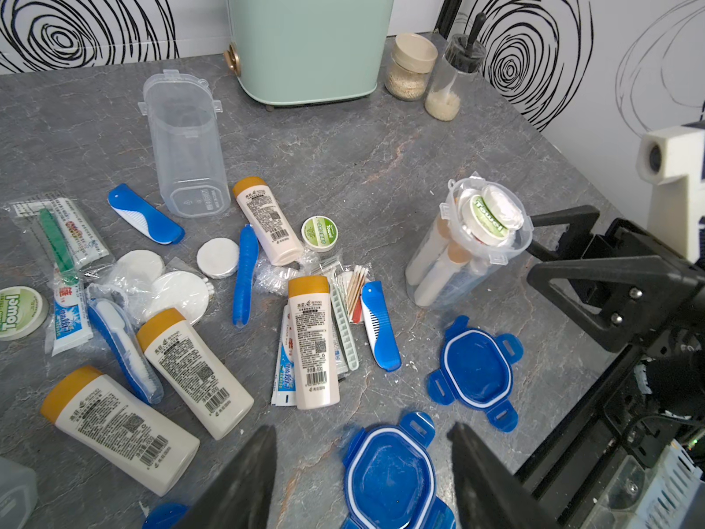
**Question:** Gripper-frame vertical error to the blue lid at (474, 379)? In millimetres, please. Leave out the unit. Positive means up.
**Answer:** -168

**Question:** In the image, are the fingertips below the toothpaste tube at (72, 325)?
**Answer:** yes

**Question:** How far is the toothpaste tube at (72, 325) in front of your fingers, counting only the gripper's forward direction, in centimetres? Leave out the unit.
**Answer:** 14.4

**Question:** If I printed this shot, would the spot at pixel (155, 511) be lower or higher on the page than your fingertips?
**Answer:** lower

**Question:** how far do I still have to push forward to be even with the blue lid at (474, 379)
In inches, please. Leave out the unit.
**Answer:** 7.2

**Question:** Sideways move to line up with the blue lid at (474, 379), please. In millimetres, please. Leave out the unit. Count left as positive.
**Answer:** -128

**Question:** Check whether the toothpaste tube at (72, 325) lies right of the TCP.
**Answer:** no

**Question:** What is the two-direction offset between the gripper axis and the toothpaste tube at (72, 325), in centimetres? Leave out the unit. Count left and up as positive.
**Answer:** (25.0, -6.9)

